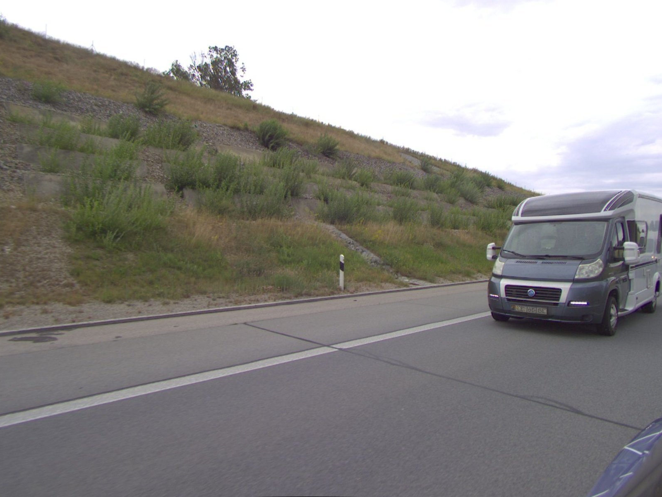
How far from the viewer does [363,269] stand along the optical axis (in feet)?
50.5

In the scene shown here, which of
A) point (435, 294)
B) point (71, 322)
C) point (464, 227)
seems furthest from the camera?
point (464, 227)

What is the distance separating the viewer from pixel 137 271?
10510mm

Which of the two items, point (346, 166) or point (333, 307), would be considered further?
point (346, 166)

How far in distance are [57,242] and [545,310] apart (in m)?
11.3

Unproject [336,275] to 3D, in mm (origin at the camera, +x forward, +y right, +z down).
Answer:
(14247, 165, 886)

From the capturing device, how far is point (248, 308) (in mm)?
9675

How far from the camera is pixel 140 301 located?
9.13m

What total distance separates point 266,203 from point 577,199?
12301 mm

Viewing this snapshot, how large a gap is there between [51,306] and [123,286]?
1.73 metres

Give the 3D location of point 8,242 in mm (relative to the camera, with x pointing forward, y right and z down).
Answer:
(9571, -7854, -142)

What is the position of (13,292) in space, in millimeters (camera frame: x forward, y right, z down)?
(8193, -6622, 885)

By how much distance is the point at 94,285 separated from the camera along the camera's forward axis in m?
9.32

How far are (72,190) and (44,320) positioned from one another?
9157mm

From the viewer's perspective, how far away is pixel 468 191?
46.1m

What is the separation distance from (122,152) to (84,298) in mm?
12196

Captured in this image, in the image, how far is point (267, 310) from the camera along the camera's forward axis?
948 cm

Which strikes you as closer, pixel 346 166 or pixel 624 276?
pixel 624 276

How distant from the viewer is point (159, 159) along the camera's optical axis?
2096 centimetres

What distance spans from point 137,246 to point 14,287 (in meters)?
3.53

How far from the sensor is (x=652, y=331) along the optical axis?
7.55 m

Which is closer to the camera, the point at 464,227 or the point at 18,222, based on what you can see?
the point at 18,222

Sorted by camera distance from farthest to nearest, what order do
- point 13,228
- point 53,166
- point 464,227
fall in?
point 464,227 → point 53,166 → point 13,228
